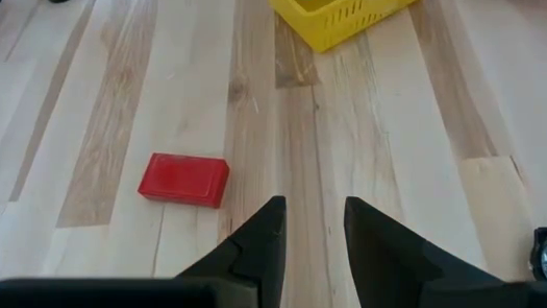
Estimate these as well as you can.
Question: Tool tip moves 290 mm along its heading. Still short of the yellow tray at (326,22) afterwards? True or false?
Answer: false

Question: Tool tip moves 200 mm along its heading. Still short of the small red block afterwards? True or false?
Answer: false

Question: Where does the small red block sit, left or right, with respect to the gripper?
Answer: Hmm, left.

Question: How far does the yellow tray sit to either side of the jaws?
Answer: Approximately 24 mm to the right.

Question: For the gripper to line up with the yellow tray, what vertical move in the end effector's frame is needed?
Answer: Around 58 mm up, I think.

